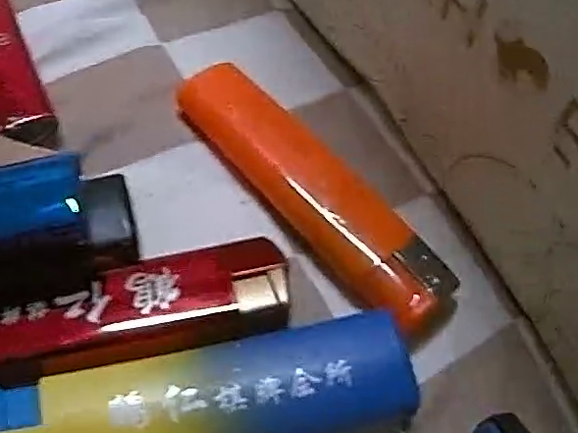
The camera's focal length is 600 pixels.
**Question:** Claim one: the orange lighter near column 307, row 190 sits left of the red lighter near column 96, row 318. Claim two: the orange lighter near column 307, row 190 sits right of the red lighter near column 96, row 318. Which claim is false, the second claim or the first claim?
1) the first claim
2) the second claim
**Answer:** 1

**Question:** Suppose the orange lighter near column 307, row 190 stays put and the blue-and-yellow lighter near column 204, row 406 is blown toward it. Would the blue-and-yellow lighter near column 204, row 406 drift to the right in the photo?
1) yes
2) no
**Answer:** 1

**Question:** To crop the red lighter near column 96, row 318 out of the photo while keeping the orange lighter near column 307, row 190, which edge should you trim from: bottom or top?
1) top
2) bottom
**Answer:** 2

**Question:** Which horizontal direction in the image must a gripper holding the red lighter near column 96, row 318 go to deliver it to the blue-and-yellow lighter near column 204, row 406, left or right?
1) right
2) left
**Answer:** 1

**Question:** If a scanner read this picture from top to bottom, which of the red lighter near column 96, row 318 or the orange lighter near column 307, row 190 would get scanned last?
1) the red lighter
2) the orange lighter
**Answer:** 1

